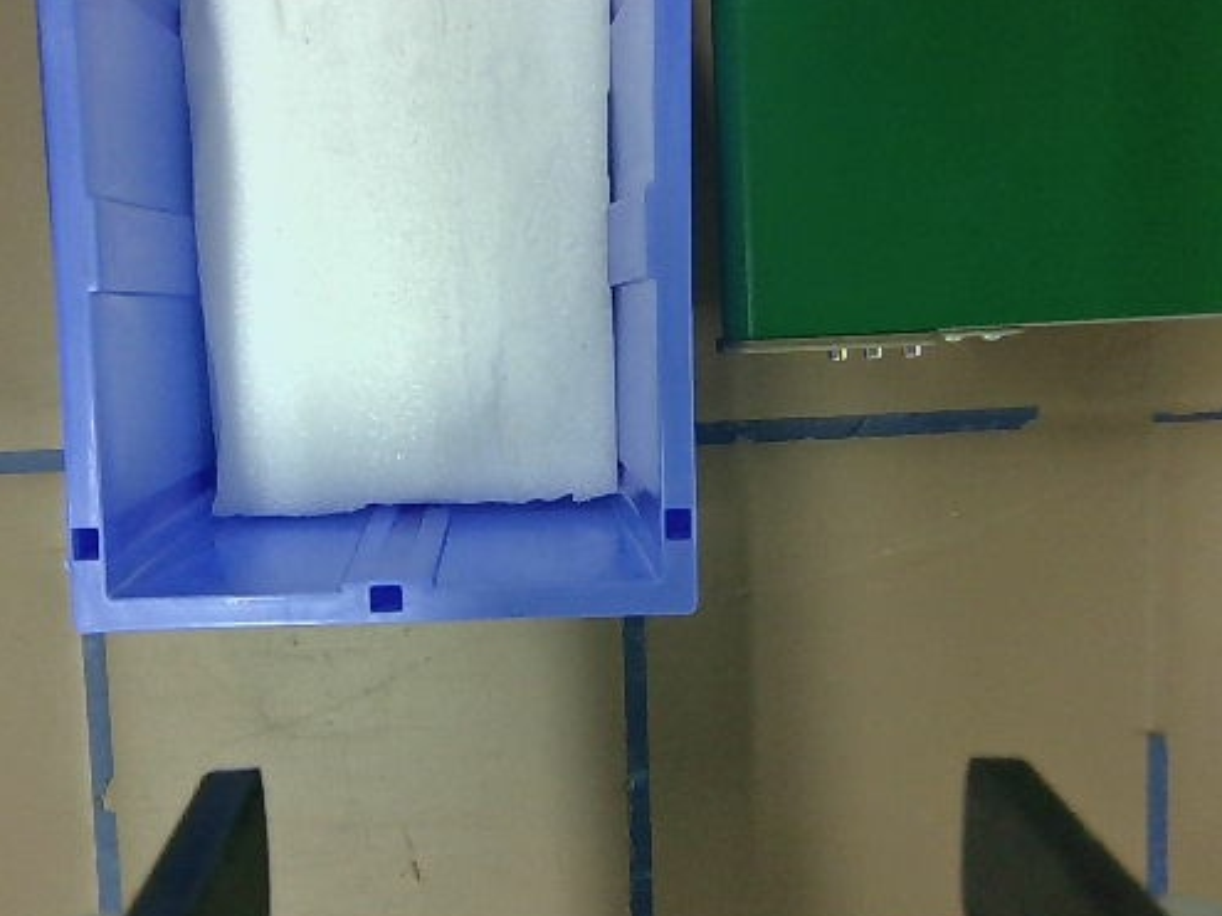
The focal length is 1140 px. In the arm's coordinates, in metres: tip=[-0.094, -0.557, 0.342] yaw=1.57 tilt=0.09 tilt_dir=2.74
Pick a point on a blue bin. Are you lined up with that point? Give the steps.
Blue bin: at (156, 564)
Going straight down, the gripper lands at: (527, 501)
Gap right in the picture: about -0.134 m
Gap up in the picture: about -0.010 m
Picture right, in the arm's axes = (cos(yaw), sin(yaw)) = (cos(1.57), sin(1.57)) = (0.001, 1.000)
Picture up, in the arm's axes = (-sin(yaw), cos(yaw)) = (-1.000, 0.001)
Move = gap right * picture right + gap up * picture up = -0.134 * (0.001, 1.000) + (-0.010) * (-1.000, 0.001) = (0.010, -0.134) m
New position = tip + move = (-0.094, -0.557) + (0.010, -0.134) = (-0.084, -0.691) m
Distance to move = sqrt(0.010^2 + (-0.134)^2) = 0.134 m
Lined up (within 0.02 m)? 0.134 >= 0.02, so no
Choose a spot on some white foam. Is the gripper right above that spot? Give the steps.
White foam: at (398, 28)
Going straight down, the gripper lands at: (527, 501)
Gap right in the picture: about -0.048 m
Gap up in the picture: about 0.194 m
Picture right, in the arm's axes = (cos(yaw), sin(yaw)) = (cos(1.57), sin(1.57)) = (0.001, 1.000)
Picture up, in the arm's axes = (-sin(yaw), cos(yaw)) = (-1.000, 0.001)
Move = gap right * picture right + gap up * picture up = -0.048 * (0.001, 1.000) + 0.194 * (-1.000, 0.001) = (-0.194, -0.048) m
New position = tip + move = (-0.094, -0.557) + (-0.194, -0.048) = (-0.288, -0.605) m
Distance to move = sqrt((-0.194)^2 + (-0.048)^2) = 0.200 m
Lined up (within 0.02 m)? 0.200 >= 0.02, so no
